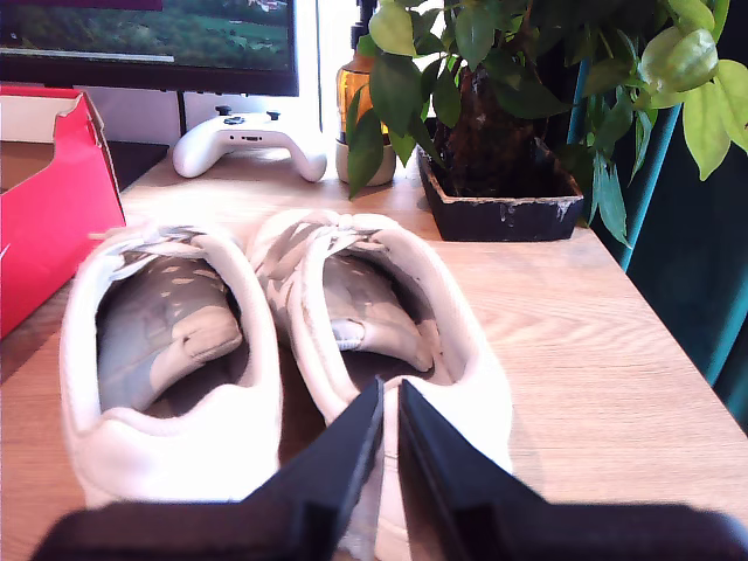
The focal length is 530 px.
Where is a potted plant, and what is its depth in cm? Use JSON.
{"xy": [504, 177], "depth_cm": 50.3}
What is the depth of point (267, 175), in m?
0.564
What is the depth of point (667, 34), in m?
0.363
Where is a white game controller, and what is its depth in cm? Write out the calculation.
Position in the image: (251, 146)
Edge pixels: (178, 141), (325, 146)
Apparent size = √((325 - 178)² + (146 - 141)²) = 147 px
Physical size ≈ 15.0 cm
Distance = focal length × physical size / apparent size = 530 × 15.0 / 147 = 54.1 cm
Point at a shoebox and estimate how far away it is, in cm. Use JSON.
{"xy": [54, 199], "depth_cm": 36.1}
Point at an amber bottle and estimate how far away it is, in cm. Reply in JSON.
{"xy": [351, 94], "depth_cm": 49.2}
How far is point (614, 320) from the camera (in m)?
0.367
